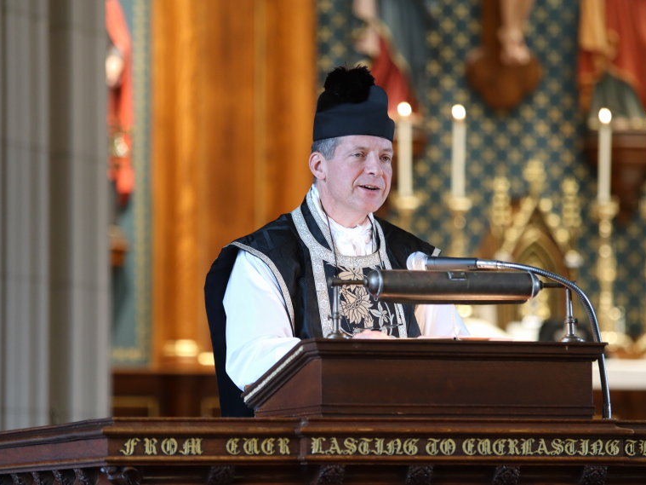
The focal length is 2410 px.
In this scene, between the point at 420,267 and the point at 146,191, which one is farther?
the point at 146,191

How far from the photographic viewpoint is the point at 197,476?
4.49m

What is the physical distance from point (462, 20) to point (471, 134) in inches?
32.6

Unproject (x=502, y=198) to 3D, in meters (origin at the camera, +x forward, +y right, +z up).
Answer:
(16.38, 1.22, 0.30)

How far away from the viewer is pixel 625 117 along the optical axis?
16.6 meters

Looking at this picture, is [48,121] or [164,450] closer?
[164,450]

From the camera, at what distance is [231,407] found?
6.80 meters

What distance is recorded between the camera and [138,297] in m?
15.5

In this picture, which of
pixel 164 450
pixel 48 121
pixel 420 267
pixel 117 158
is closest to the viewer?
pixel 164 450

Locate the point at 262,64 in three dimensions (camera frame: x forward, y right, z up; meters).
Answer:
(16.15, -0.40, 1.19)

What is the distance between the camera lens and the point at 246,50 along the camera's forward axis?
51.7 ft

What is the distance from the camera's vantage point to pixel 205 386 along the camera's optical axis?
15057mm

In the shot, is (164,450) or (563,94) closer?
(164,450)

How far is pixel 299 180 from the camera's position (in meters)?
16.0

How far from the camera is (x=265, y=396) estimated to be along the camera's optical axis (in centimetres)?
542

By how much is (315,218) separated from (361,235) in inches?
7.0

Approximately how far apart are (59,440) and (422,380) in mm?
735

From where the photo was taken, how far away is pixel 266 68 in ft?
53.3

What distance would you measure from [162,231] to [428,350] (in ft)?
35.9

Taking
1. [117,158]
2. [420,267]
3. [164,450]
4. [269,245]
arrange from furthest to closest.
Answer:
[117,158]
[269,245]
[420,267]
[164,450]

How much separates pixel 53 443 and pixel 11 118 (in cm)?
565

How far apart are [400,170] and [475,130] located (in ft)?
4.81

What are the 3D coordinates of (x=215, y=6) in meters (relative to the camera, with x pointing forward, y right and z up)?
(15.62, -0.69, 1.53)
